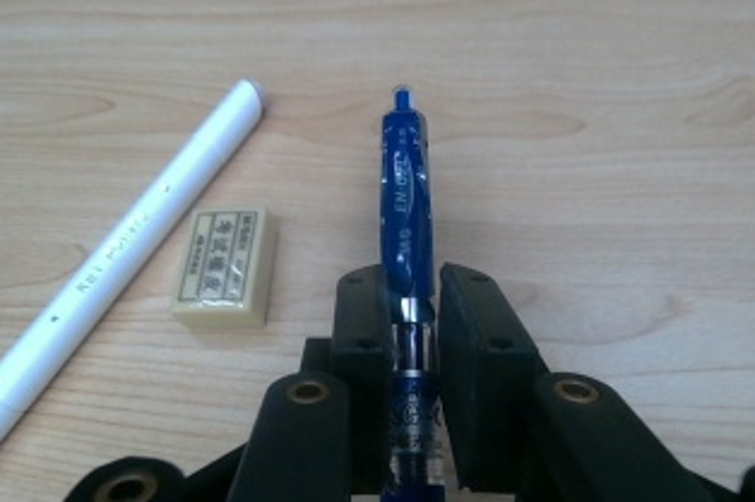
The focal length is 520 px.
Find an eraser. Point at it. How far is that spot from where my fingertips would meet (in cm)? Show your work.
Where the fingertips would meet: pixel (401, 318), depth ≈ 11.2 cm
Eraser: pixel (224, 267), depth ≈ 13.8 cm
Ahead = object depth - fingertip depth = 13.8 - 11.2 = 2.6 cm
Right of the fingertips ≈ -4.4 cm
Down from the fingertips ≈ -1.2 cm
Distance = sqrt(ahead^2 + right^2 + down^2) = sqrt(2.6^2 + (-4.4)^2 + (-1.2)^2) = 5.2 cm
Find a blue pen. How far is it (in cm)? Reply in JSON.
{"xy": [409, 229], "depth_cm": 10.5}
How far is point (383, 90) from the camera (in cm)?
17.6
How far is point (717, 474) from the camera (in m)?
0.112
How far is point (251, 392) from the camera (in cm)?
13.5
